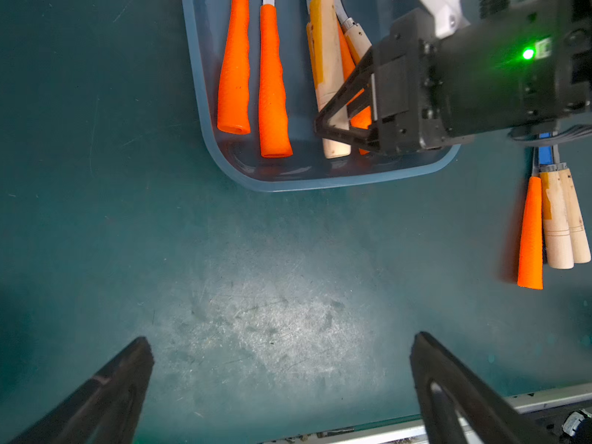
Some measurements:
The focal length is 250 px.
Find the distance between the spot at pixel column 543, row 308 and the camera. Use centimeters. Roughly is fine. Approximately 40 cm.
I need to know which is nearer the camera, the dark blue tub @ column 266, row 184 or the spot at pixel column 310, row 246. I'd say the dark blue tub @ column 266, row 184.
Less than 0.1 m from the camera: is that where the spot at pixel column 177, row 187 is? no
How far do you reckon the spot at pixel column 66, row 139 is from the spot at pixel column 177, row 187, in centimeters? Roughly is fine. That's roughly 10 cm.
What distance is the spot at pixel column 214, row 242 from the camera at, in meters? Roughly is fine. Around 0.25 m.
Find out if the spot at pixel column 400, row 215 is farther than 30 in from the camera no
